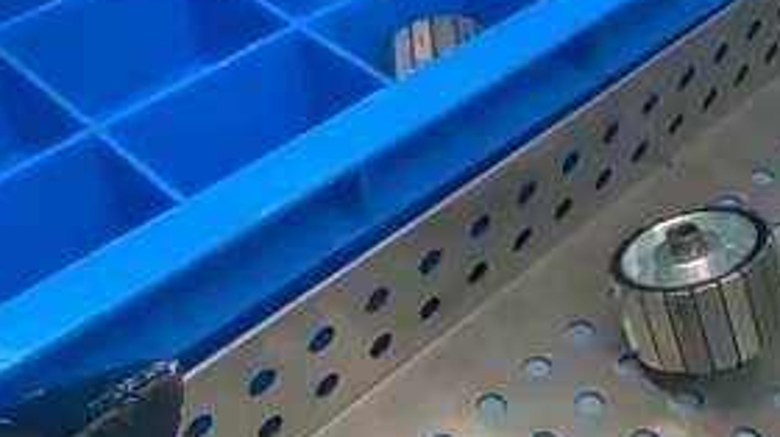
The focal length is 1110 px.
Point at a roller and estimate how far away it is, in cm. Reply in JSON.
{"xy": [697, 288], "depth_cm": 23.4}
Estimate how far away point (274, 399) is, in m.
0.228
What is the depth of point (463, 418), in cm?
25.0
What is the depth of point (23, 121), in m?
0.280
